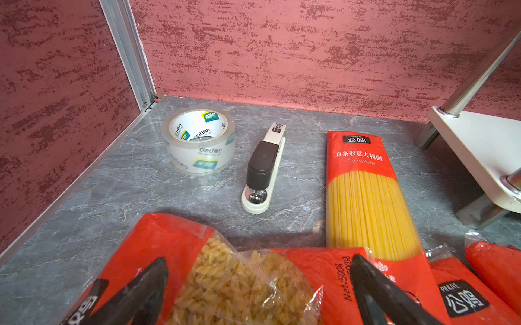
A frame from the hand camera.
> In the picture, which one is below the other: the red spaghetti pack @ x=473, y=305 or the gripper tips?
The red spaghetti pack @ x=473, y=305
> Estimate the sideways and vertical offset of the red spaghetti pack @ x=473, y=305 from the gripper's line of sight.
Right: 174 millimeters, down: 76 millimeters
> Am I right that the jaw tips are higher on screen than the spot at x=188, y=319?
Yes
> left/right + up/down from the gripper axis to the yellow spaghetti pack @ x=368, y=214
Right: 121 millimeters, down: 51 millimeters
